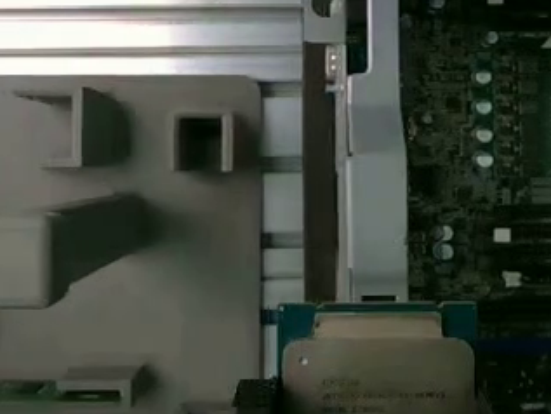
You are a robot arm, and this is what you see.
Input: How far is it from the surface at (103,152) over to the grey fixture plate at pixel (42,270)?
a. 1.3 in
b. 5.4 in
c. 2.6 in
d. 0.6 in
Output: b. 5.4 in
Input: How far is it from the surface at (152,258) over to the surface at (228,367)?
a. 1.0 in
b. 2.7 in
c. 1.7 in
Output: b. 2.7 in
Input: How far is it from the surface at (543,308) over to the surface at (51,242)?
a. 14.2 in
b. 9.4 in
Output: b. 9.4 in
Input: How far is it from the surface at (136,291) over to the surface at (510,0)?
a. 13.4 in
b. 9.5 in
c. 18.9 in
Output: b. 9.5 in
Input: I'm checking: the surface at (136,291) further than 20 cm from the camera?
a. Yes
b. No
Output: a. Yes
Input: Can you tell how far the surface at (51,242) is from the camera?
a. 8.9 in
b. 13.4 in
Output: a. 8.9 in
